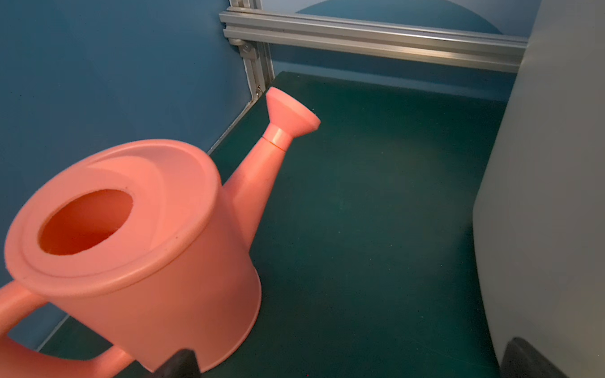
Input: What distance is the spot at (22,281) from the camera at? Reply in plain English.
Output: Looks like 14.3 centimeters.
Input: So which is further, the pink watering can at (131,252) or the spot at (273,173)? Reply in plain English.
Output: The spot at (273,173) sits farther back.
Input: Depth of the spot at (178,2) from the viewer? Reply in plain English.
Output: Close to 35.1 centimeters.
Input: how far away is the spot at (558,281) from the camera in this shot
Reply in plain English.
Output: 12.0 centimeters or so.
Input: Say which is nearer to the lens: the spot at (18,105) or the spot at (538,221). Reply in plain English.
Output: The spot at (538,221), by the look of it.
